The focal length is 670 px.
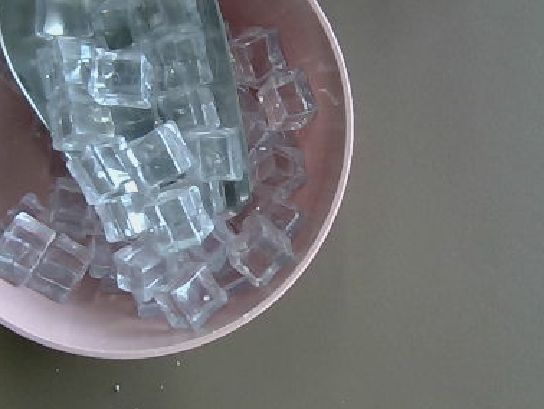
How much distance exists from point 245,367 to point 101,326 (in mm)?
98

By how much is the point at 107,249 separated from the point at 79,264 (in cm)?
1.6

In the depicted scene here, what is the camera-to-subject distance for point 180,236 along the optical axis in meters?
0.296

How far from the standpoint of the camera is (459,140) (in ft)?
1.256

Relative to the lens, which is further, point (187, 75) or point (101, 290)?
point (101, 290)

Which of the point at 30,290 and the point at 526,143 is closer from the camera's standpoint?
the point at 30,290

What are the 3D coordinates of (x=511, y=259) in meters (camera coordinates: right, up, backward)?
(0.136, -0.032, -0.378)

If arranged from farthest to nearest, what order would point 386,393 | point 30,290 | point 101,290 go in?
point 386,393, point 101,290, point 30,290

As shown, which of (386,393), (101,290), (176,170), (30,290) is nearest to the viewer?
(176,170)

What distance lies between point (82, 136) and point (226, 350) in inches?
5.92

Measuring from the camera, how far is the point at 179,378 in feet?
1.229

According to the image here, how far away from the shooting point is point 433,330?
0.376 m

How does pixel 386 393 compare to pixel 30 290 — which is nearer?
pixel 30 290

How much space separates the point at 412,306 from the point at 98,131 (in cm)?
19.8

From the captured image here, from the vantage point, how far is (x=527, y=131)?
38.3cm

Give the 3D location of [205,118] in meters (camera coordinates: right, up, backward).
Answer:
(-0.030, 0.038, -0.295)

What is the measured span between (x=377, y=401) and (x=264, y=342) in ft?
0.238

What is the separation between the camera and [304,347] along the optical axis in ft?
1.232

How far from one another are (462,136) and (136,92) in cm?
19.0

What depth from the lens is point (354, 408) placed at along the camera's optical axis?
0.373m

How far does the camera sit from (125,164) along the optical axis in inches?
11.66

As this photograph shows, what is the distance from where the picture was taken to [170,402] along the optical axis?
1.226ft

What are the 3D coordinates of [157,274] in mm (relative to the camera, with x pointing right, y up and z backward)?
(-52, -32, -302)
